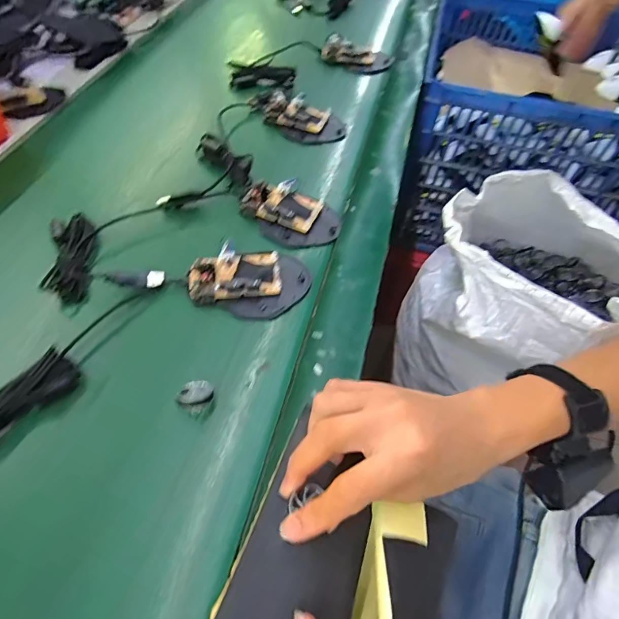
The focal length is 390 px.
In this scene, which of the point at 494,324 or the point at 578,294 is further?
the point at 578,294

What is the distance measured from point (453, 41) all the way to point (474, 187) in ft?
1.452

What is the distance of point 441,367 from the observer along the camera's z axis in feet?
1.780

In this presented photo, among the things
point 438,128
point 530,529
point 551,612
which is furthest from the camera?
point 438,128

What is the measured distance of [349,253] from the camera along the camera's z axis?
38.4 cm

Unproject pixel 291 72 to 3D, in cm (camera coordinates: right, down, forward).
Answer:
(-2.5, -32.5, 54.3)

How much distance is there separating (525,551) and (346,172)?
42.9 centimetres

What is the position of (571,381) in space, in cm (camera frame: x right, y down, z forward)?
(20.0, 5.5, 30.2)

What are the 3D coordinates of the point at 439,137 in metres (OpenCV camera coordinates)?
(0.252, -0.334, 0.768)

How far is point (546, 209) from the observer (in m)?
0.563

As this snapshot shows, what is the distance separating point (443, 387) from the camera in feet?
1.842

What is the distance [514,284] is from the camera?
1.307 feet

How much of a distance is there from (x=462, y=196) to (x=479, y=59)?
65.0 cm

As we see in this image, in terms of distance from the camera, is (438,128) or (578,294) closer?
(578,294)

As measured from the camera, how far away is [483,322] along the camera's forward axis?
445 millimetres

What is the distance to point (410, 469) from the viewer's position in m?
0.229

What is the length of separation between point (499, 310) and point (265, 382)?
0.895 ft

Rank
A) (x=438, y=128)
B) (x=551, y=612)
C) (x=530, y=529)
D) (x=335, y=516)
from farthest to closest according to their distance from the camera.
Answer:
(x=438, y=128)
(x=530, y=529)
(x=551, y=612)
(x=335, y=516)

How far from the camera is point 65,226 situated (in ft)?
1.219

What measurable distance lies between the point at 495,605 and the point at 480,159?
2.420 ft

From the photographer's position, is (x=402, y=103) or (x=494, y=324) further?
(x=402, y=103)

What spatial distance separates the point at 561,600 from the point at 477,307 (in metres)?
0.276

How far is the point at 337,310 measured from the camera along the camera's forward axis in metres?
0.346
